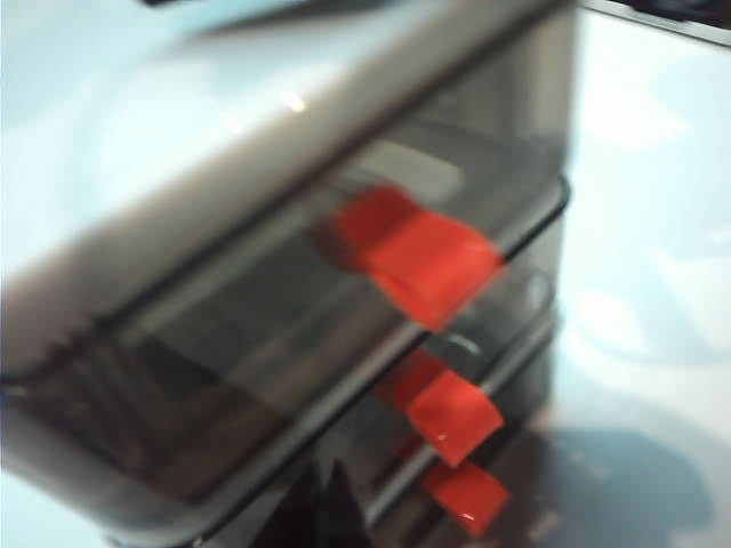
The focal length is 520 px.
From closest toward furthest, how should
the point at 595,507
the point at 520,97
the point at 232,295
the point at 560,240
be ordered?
the point at 232,295 < the point at 520,97 < the point at 595,507 < the point at 560,240

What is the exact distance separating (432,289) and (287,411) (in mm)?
40

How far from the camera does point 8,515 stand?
21.7 cm

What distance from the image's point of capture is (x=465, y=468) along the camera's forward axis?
159 millimetres

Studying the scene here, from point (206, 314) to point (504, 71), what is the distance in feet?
0.22

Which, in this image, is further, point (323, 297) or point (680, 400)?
point (680, 400)

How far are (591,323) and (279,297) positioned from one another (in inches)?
6.91

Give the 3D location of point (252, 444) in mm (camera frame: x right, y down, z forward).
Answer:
(-22, 31, 96)

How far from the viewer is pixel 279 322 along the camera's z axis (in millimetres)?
89

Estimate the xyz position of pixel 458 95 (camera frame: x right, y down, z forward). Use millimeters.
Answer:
(14, -31, 90)

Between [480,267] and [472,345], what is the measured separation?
0.06 metres

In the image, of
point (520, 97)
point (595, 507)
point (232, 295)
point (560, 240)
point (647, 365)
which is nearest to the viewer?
point (232, 295)

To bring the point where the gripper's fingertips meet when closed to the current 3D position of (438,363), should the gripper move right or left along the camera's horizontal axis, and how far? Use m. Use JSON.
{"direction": "right", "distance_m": 0.025}

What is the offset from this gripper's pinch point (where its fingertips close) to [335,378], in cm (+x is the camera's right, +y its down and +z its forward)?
(0.1, -1.8, 0.7)

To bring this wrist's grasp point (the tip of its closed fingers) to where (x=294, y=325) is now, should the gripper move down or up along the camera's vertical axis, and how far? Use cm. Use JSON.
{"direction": "up", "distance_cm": 2.9}

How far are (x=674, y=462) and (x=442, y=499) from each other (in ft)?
0.28

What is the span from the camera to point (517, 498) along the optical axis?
181mm

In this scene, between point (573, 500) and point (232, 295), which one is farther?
point (573, 500)

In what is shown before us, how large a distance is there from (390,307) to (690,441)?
14.2cm

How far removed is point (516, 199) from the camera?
0.12 meters

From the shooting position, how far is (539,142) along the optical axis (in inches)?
4.44

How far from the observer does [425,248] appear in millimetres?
84

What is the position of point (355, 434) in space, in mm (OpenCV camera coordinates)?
(-4, 36, 118)

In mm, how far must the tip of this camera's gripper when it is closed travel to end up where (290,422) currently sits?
13

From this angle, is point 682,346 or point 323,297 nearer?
point 323,297

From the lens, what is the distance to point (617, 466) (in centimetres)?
18.1

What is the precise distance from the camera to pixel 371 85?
0.252 feet
